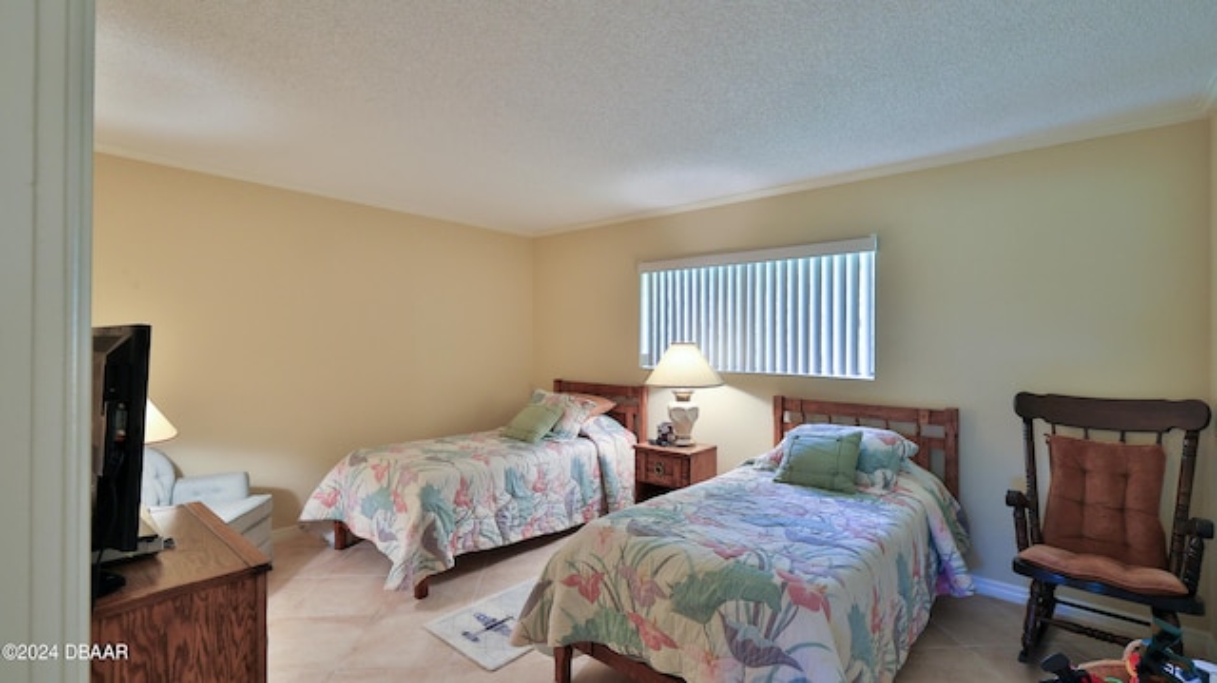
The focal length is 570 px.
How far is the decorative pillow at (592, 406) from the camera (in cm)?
445.7
